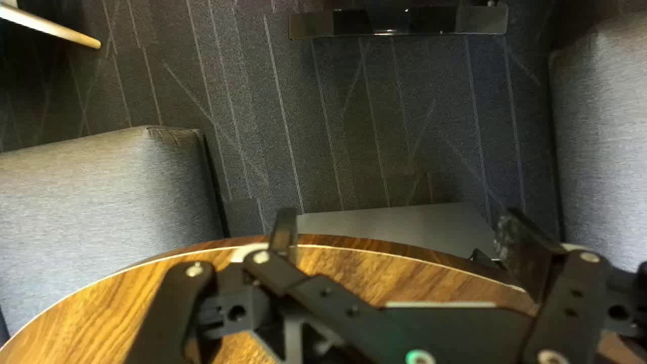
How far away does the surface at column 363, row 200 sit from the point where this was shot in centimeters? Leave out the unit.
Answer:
109.5
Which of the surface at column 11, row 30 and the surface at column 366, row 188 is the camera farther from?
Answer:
surface at column 11, row 30
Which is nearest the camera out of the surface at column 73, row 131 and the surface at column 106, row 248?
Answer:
surface at column 106, row 248
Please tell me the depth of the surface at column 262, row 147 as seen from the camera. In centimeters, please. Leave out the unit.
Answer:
113.7
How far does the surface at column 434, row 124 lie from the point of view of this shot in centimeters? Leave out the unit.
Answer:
102.6
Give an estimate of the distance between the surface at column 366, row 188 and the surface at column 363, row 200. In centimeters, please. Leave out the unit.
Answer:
3.9
